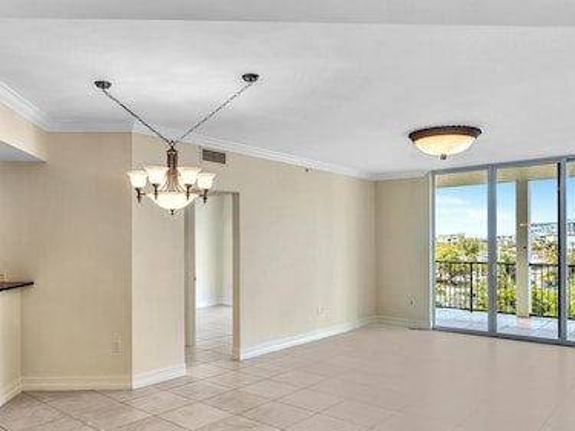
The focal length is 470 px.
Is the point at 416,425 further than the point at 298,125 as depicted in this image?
No

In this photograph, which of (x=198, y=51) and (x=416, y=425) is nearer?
(x=198, y=51)

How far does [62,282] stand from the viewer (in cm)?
443

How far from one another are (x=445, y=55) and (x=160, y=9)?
7.12 ft

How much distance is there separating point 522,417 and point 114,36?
428 cm

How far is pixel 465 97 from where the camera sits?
13.8ft

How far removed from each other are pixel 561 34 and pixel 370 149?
347 cm

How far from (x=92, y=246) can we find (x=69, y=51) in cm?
212

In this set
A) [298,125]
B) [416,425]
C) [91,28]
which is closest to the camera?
[91,28]

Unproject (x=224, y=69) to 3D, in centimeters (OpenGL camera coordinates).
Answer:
(-45, 102, -336)

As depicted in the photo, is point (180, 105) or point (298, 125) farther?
point (298, 125)

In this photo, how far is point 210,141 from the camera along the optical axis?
549 centimetres

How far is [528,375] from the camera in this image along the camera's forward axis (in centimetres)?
541

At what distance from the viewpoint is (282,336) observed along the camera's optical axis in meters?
6.48

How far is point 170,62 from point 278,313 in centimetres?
407

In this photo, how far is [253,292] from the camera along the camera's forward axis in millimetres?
6042

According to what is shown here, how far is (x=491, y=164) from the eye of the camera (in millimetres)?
7719

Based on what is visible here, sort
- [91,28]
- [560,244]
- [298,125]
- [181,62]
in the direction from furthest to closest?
[560,244], [298,125], [181,62], [91,28]

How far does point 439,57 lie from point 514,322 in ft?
21.3

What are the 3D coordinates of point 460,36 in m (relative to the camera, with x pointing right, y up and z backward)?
(1.02, 1.06, -3.02)

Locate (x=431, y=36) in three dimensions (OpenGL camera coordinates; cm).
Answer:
(85, 106, -300)

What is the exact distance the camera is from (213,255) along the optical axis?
438 inches

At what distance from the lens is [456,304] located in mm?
9032
